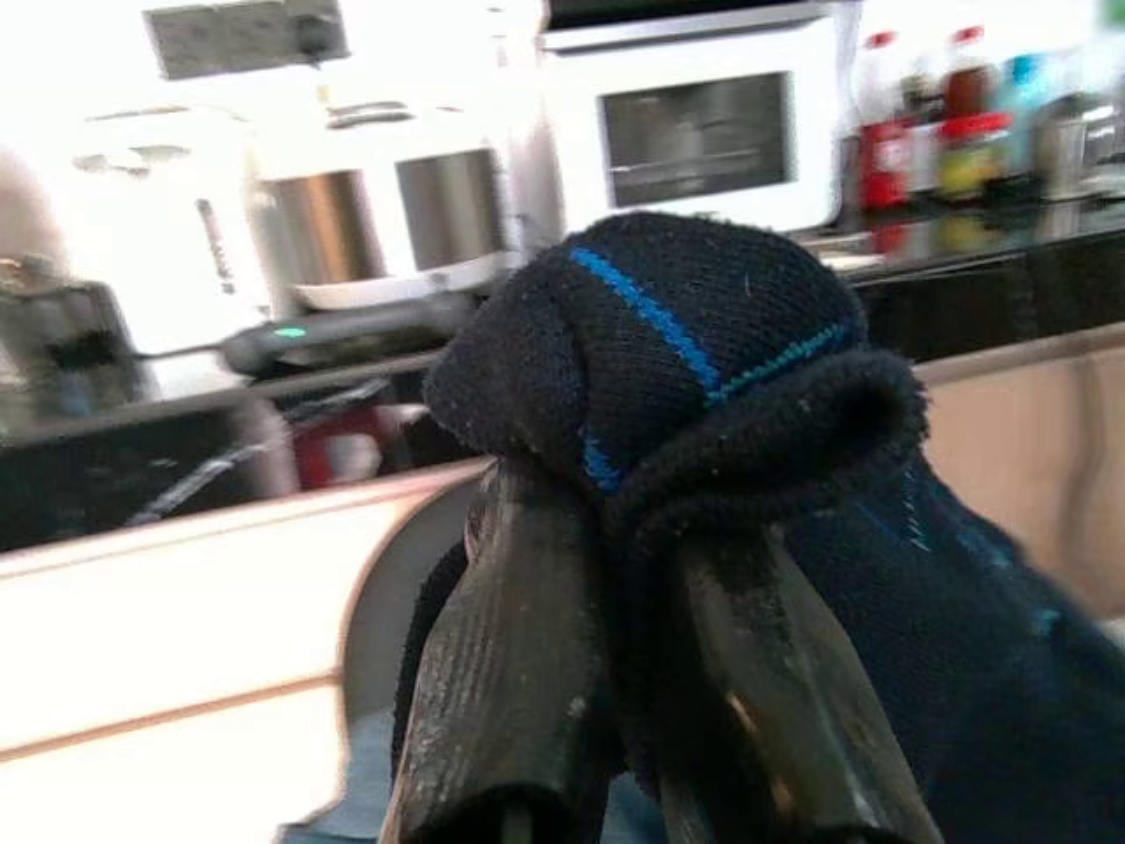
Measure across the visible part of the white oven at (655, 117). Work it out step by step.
Real size ≈ 30.9 cm
Endpoints: (549, 119), (836, 115)
Size in the image = √((836 - 549)² + (119 - 115)²) = 287 px
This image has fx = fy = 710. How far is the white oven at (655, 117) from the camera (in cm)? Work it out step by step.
Distance from the camera = focal length · real size / size in the image = 710 · 30.9 / 287 = 76.4 cm
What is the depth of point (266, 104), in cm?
91.5
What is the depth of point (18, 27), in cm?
83.8
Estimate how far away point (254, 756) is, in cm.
62.1
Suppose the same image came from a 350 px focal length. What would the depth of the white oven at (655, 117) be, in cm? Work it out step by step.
Distance from the camera = focal length · real size / size in the image = 350 · 30.9 / 287 = 37.7 cm
